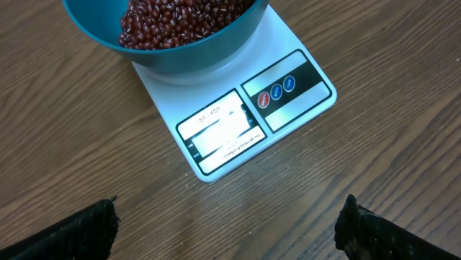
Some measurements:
Input: what move, relative to the hand itself, reaches the bright-blue bowl located at (x=95, y=14)
I need it in cm. Roughly is fine. Spell it out.
Output: left eleven centimetres, then up seven centimetres, then forward fourteen centimetres
Input: Looking at this photo, what's the depth of the white scale located at (x=233, y=107)? I need it in cm. Roughly is fine. Spell it out.
Output: twenty-two centimetres
